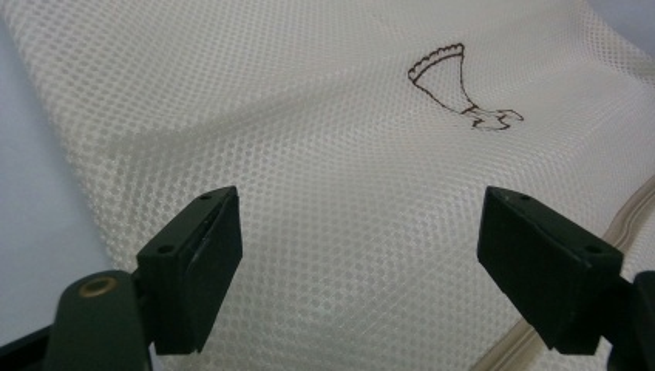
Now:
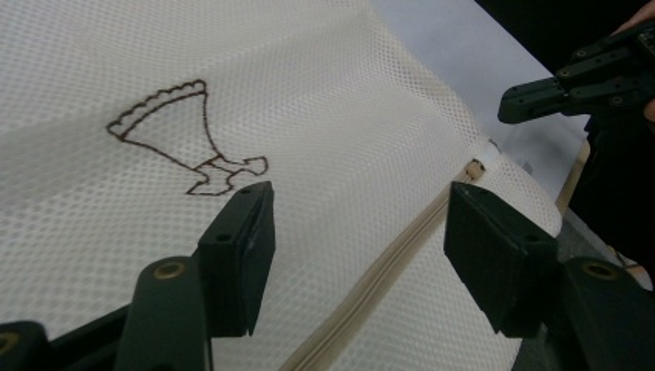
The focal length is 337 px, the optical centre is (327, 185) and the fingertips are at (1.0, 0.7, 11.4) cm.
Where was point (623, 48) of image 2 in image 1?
out of view
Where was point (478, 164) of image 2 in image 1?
out of view
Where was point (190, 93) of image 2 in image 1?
[454, 53]
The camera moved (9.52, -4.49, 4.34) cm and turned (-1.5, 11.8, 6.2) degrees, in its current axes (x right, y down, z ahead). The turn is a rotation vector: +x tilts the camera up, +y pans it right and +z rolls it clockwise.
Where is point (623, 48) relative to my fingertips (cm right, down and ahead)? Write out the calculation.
Match in image 1: out of view, so can't triangulate
Estimated depth: about 23.0 cm
Right of the camera: about 20.4 cm
Down from the camera: about -9.5 cm
Offset = (right, down, depth) - fingertips = (20.4, -9.5, 23.0) - (1.0, 0.7, 11.4) = (19.4, -10.2, 11.6) cm
Would closing now pinch that exact spot? no
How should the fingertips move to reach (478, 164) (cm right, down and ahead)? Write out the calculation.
Match in image 1: out of view, so can't triangulate
Estimated depth: about 25.0 cm
Right of the camera = (x - centre x) * depth / focal length = (478 - 327) * 25.0 / 337 = 11.2 cm
Down from the camera = (y - centre y) * depth / focal length = (164 - 185) * 25.0 / 337 = -1.6 cm
Offset = (right, down, depth) - fingertips = (11.2, -1.6, 25.0) - (1.0, 0.7, 11.4) = (10.2, -2.3, 13.6) cm
Would closing now pinch that exact spot? no
